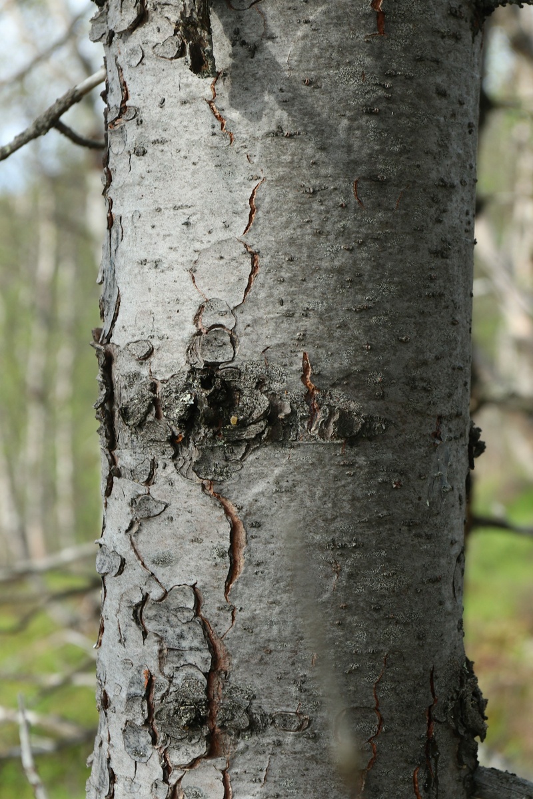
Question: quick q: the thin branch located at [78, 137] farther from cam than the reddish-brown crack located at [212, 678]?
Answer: Yes

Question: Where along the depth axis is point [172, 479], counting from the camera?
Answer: 583mm

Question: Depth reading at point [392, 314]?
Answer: 574mm

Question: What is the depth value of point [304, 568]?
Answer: 566mm

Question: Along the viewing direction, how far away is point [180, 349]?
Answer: 577mm

